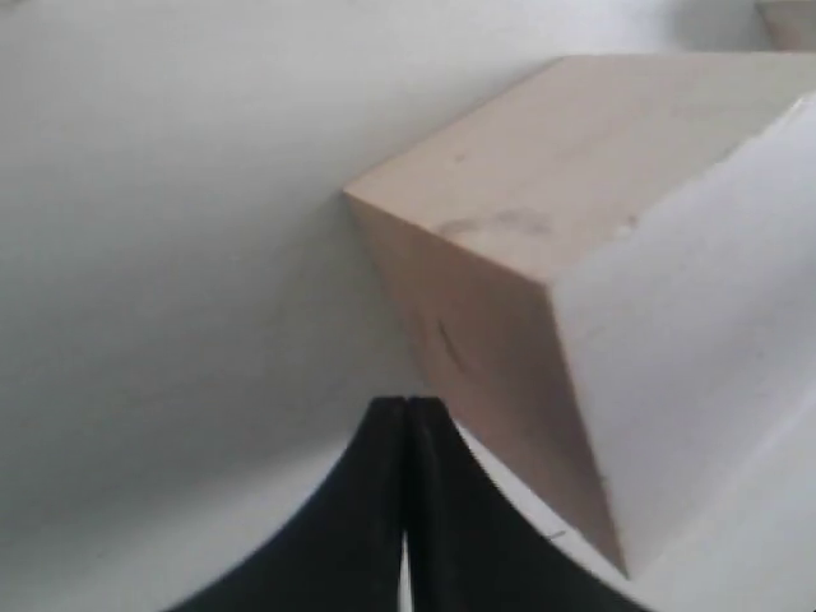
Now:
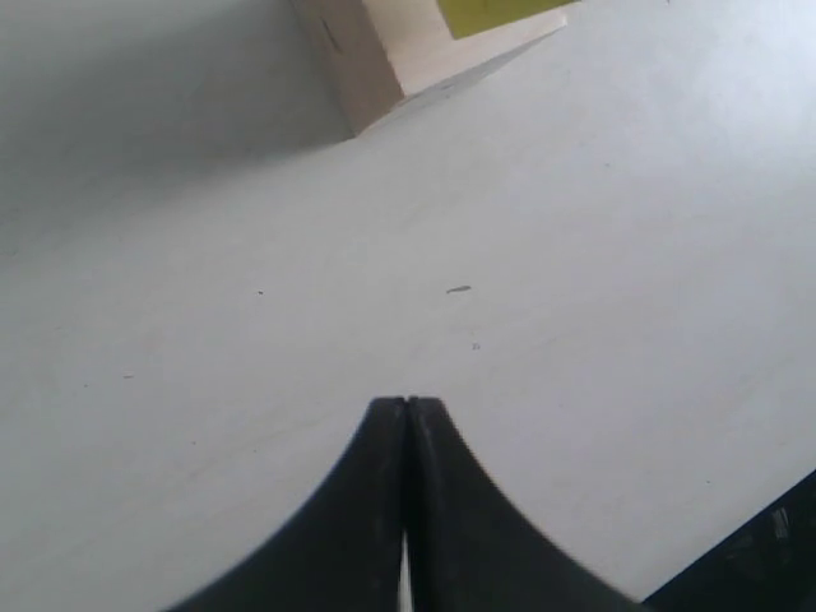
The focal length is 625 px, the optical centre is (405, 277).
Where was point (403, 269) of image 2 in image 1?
hidden
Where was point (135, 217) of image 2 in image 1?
[128, 525]
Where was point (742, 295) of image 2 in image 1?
[805, 487]
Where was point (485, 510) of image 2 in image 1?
on the gripper
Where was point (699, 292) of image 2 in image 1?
[773, 492]
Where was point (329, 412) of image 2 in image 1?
out of view
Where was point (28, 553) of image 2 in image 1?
out of view
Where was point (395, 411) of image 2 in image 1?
on the gripper
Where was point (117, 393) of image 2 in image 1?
out of view
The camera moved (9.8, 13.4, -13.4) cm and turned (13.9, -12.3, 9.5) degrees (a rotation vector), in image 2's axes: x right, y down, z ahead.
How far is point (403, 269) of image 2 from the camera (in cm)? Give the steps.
Same point in image 1: hidden, so can't triangulate
Depth ~ 32.2 cm
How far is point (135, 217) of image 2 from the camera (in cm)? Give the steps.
Same point in image 1: (128, 525)
Lens distortion: small
Corrected for the turn = (128, 525) rotated by (-13.9, 12.3, -9.5) degrees = (309, 735)
Disparity in y = 735 - 217 = 518 px
Pixels from centre = 735 - 277 = 458 px
Depth = (focal length * move down - pixels from centre * move ahead) / disparity = (625 * 13.4 - 458 * (-13.4)) / 518 = (8375 - (-6137.2)) / 518 = 14512.2 / 518 = 28.0 cm
